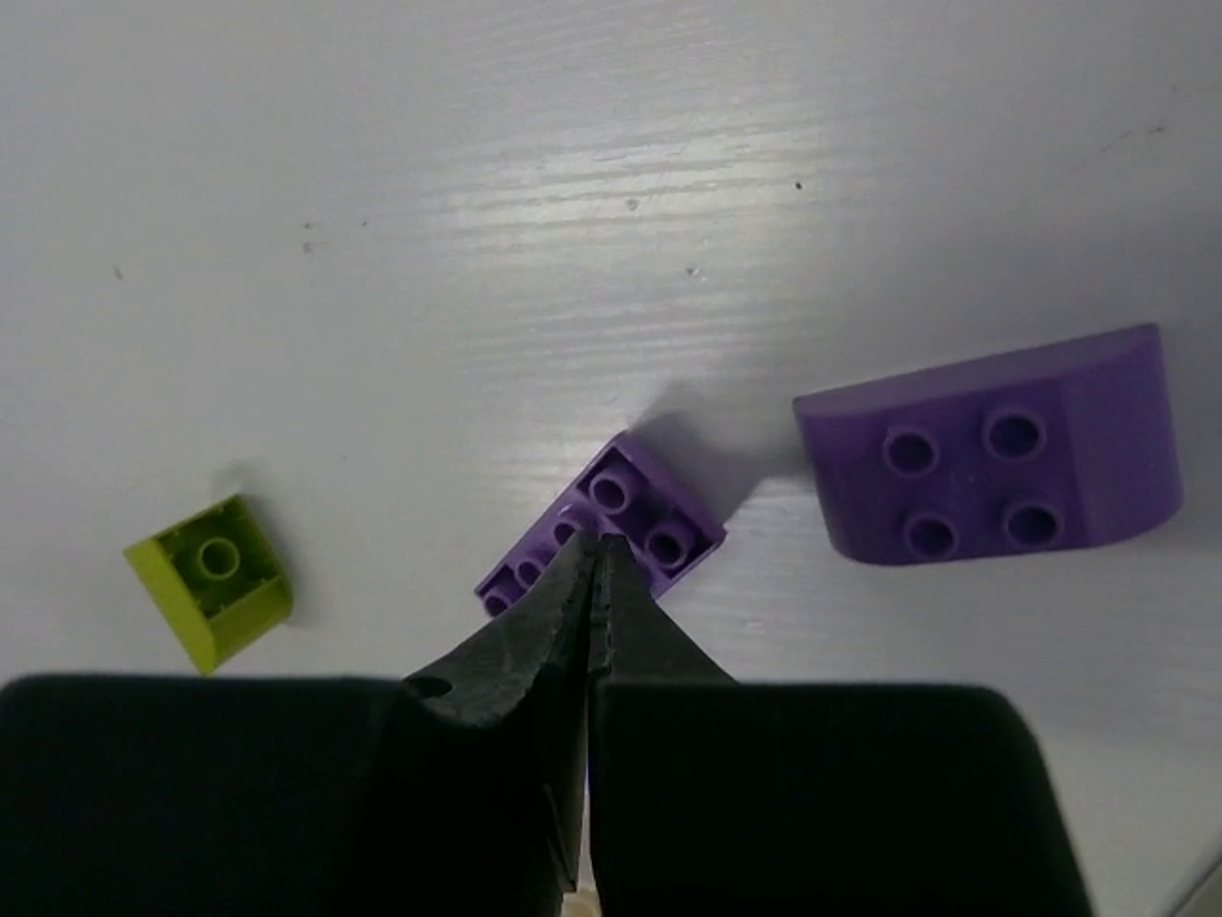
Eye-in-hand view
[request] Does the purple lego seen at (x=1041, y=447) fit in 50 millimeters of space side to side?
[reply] yes
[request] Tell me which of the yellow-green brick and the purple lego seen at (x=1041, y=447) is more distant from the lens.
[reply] the yellow-green brick
